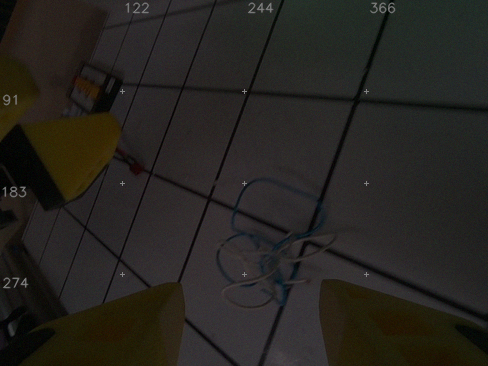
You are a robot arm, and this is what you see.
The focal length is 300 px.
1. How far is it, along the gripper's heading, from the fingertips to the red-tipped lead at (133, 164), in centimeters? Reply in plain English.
The red-tipped lead at (133, 164): 24.7 cm.
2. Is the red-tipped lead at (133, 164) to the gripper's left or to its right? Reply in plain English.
Hmm, left.
